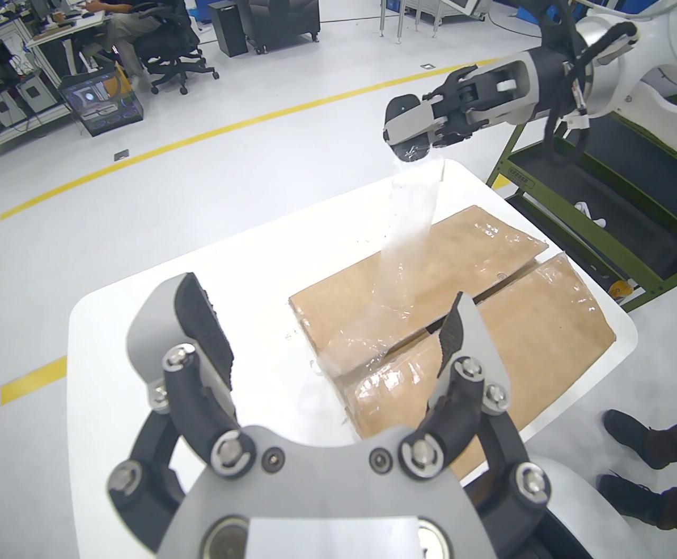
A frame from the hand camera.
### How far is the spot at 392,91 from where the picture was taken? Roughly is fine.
216 centimetres

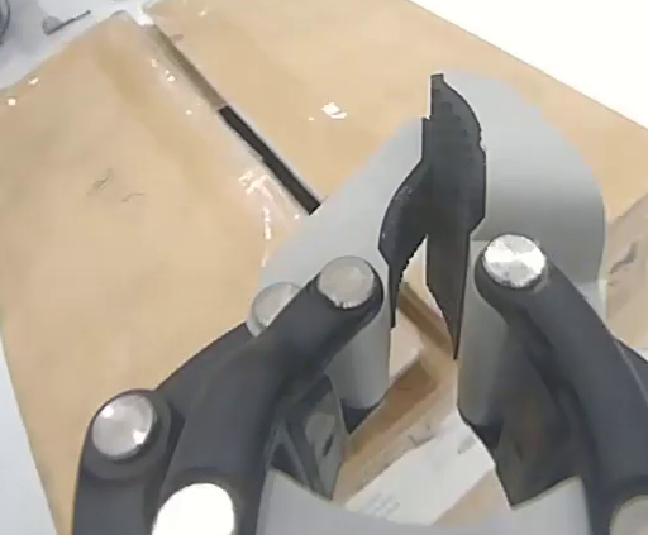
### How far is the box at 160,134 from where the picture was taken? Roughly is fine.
31 centimetres

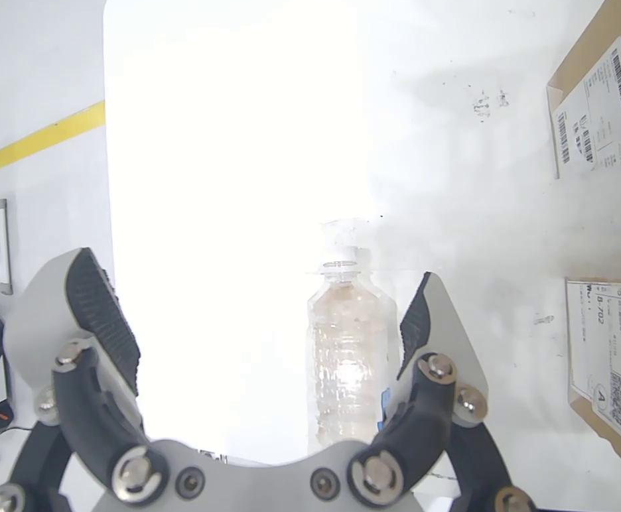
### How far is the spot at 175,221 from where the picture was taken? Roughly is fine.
34 centimetres

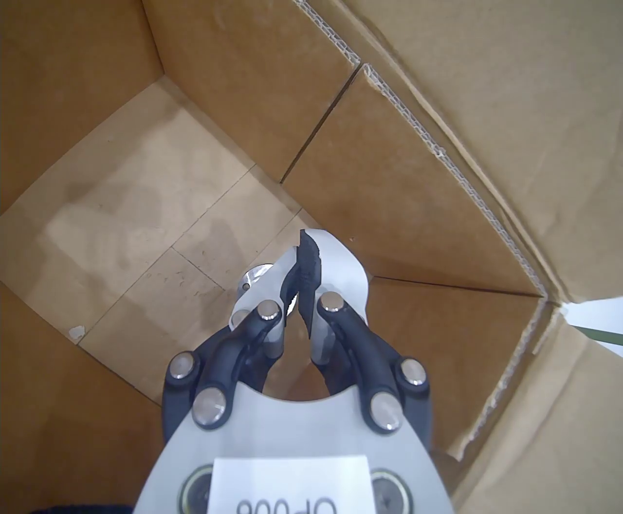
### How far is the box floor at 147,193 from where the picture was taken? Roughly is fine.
20 centimetres

